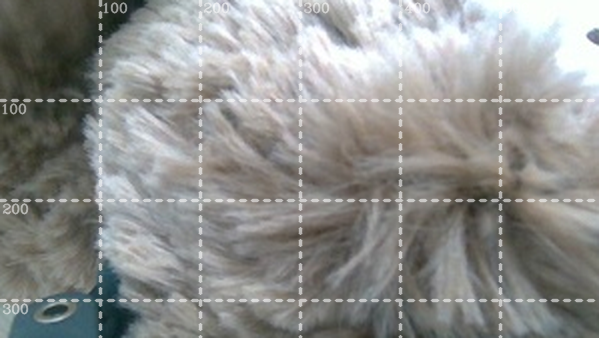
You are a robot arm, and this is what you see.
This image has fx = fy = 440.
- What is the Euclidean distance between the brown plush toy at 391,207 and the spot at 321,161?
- 1.2cm
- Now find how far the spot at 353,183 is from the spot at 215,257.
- 2.4cm
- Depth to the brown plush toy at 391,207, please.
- 6.1cm
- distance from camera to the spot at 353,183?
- 6.2cm
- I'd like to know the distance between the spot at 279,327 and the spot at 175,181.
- 2.8cm
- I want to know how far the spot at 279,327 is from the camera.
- 6.3cm
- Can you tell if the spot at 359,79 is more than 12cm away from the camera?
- Nope
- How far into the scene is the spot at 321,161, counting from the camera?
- 6.3cm
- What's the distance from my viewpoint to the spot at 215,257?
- 6.6cm
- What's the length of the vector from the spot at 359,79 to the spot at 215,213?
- 2.9cm
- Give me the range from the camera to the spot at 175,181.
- 6.8cm
